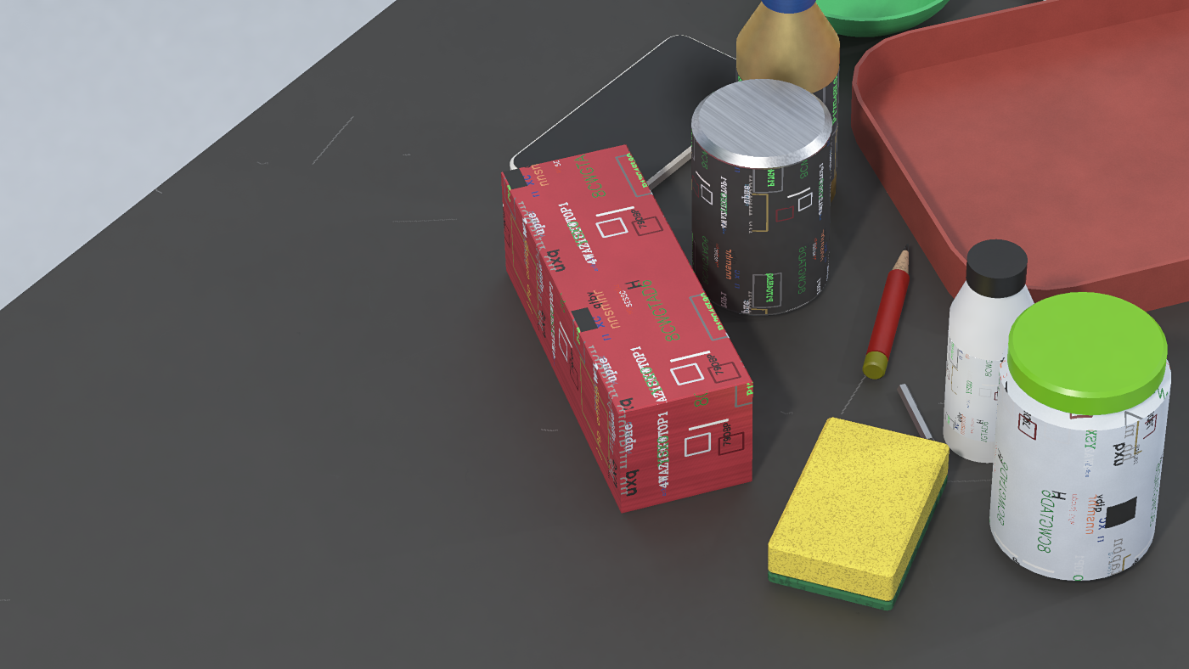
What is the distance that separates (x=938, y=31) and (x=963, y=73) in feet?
0.097

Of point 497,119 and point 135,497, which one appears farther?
point 497,119

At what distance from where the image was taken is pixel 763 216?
1913 millimetres

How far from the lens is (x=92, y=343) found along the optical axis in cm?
196.2

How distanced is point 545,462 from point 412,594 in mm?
114

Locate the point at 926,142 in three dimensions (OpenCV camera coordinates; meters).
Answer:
(0.188, -0.109, 2.068)

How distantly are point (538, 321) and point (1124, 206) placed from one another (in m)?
0.338

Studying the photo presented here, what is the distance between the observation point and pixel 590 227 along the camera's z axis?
191.5 cm

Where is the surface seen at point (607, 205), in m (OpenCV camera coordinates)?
(0.007, -0.068, 1.927)

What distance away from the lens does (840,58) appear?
6.996 feet

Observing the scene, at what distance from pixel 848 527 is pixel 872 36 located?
41.8cm

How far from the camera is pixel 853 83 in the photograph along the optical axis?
2065 mm

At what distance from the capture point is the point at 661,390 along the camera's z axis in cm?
182.0

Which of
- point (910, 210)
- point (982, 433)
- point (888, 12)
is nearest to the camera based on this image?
point (982, 433)

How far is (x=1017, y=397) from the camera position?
1752 millimetres

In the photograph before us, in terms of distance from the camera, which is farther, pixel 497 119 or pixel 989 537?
pixel 497 119

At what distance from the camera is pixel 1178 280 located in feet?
6.408
